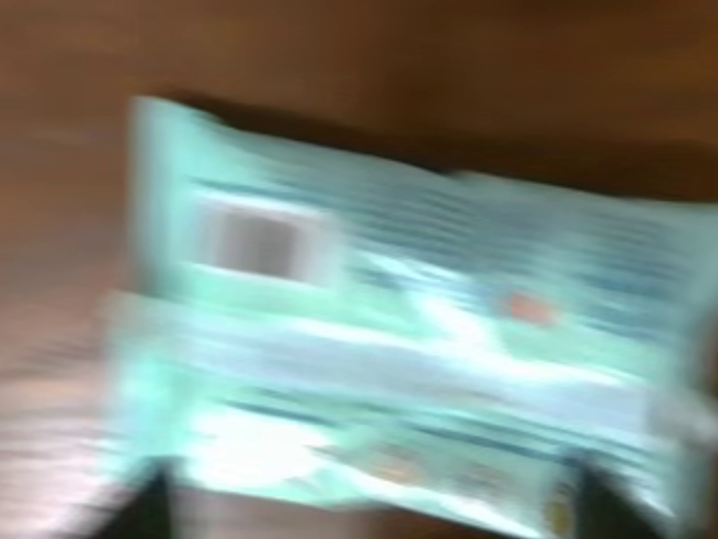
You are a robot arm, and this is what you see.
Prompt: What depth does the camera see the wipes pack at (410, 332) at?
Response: approx. 0.147 m

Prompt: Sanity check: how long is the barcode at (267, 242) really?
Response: approx. 0.025 m

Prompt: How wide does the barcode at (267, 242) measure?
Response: approx. 0.014 m

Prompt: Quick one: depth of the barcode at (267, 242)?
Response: approx. 0.148 m

